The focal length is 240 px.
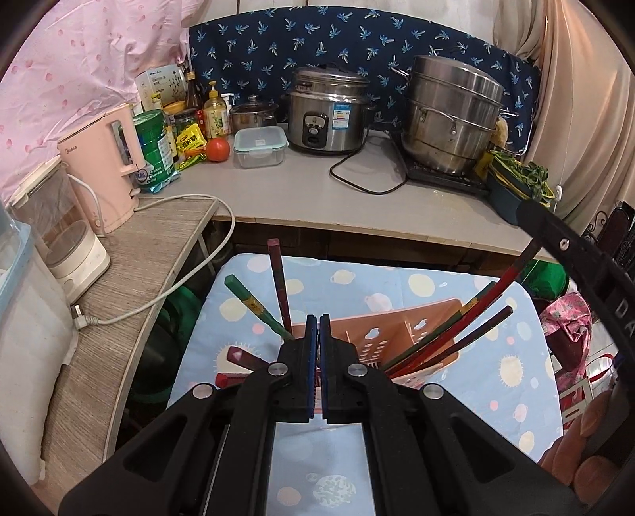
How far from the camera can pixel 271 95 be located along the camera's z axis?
0.82 meters

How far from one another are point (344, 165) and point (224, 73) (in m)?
0.67

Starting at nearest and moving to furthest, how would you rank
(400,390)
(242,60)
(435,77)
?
(400,390), (435,77), (242,60)

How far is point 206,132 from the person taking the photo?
27.73 inches

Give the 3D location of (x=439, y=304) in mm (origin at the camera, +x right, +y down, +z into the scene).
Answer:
(127, 50, 231)

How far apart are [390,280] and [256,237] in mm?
335

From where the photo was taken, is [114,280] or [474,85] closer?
[114,280]

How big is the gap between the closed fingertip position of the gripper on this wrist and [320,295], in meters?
0.28

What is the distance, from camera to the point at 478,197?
62.6 centimetres

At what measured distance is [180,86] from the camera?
0.68 m

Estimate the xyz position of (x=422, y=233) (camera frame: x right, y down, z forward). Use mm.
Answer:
(220, -51, 480)

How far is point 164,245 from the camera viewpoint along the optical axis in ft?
1.22

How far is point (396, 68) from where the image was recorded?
0.67m

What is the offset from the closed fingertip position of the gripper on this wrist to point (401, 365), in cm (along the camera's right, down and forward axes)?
(8.4, 7.4, 8.9)

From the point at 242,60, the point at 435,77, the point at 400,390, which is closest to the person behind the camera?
the point at 400,390

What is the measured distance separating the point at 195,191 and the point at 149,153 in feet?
0.55

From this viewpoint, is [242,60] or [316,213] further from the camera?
[242,60]

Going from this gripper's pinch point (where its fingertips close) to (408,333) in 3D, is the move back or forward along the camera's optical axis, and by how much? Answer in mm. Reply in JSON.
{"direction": "forward", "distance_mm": 107}

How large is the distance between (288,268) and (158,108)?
632 millimetres

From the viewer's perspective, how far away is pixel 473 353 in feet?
1.06

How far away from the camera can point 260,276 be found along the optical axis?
1.408 feet

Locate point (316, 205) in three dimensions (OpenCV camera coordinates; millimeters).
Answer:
(-4, -111, 516)

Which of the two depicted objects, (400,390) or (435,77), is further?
(435,77)

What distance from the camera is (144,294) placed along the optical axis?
301 millimetres

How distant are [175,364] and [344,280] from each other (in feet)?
1.54

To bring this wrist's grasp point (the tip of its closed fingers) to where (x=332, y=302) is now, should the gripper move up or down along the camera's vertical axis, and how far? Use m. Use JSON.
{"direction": "down", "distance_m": 0.039}

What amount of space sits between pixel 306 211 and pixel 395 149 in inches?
20.69
